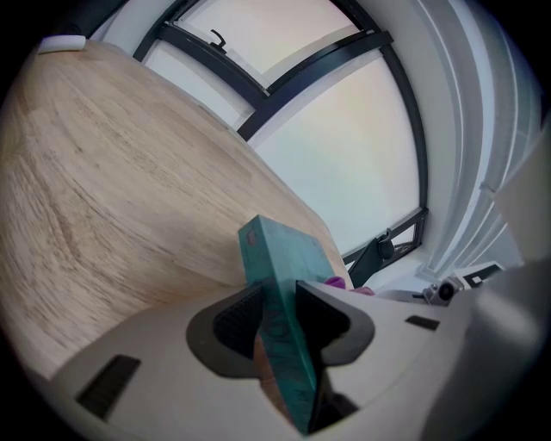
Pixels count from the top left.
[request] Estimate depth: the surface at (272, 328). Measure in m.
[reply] Its depth is about 0.087 meters.
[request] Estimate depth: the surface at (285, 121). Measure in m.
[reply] Its depth is about 0.616 meters.
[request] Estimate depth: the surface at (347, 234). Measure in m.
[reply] Its depth is about 1.230 meters.
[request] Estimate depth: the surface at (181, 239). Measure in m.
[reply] Its depth is about 0.089 meters.
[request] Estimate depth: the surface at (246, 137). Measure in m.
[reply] Its depth is about 0.575 meters.
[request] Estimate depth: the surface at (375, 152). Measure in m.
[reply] Its depth is about 0.706 meters.
